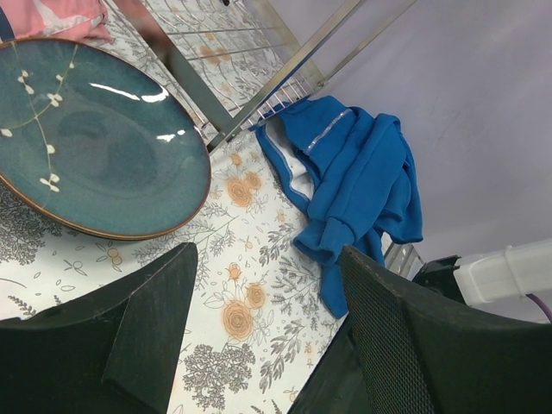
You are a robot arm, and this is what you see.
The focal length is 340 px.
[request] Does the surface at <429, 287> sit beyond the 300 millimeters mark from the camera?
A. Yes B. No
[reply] A
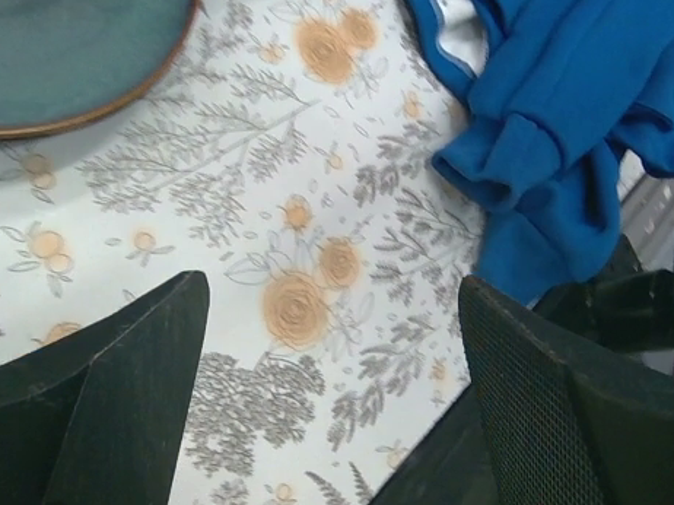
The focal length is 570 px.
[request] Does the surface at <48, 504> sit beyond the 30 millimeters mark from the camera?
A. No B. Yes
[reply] B
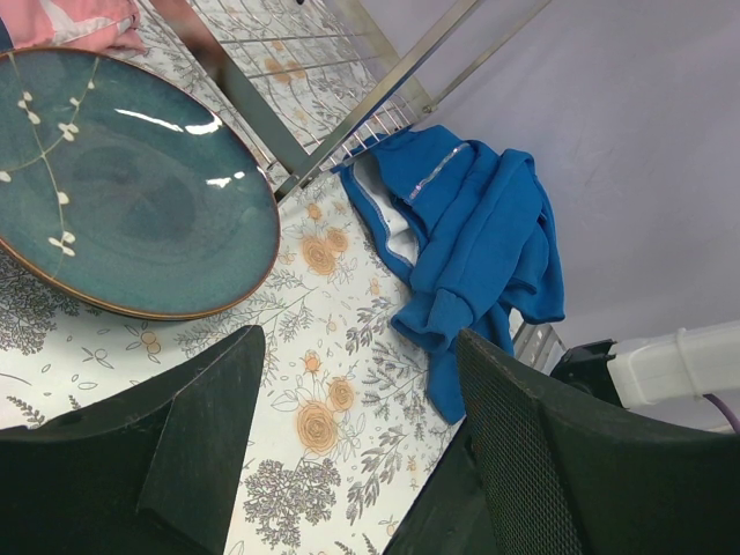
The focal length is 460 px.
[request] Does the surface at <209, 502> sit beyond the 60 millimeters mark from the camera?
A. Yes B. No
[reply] A
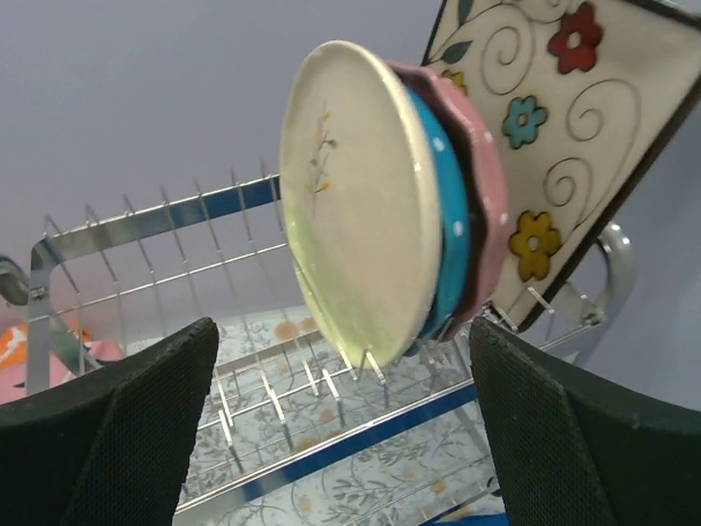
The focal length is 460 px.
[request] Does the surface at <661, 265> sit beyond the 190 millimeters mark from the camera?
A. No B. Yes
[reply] B
